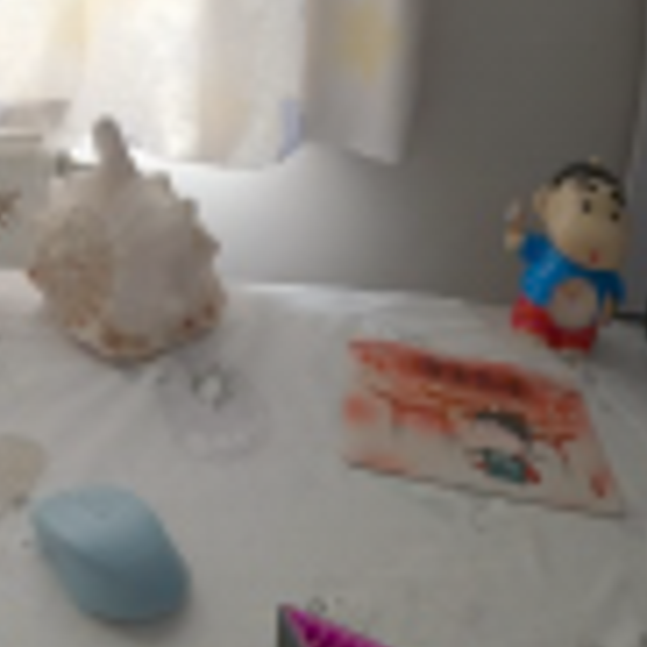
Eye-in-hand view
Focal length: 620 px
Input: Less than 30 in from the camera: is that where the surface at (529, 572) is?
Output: yes
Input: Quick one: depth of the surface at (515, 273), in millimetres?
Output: 1020 mm
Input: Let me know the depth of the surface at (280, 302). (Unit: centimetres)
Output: 66.3 cm
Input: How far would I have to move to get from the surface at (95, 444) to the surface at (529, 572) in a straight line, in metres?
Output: 0.316 m
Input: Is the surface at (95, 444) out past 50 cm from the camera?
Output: no
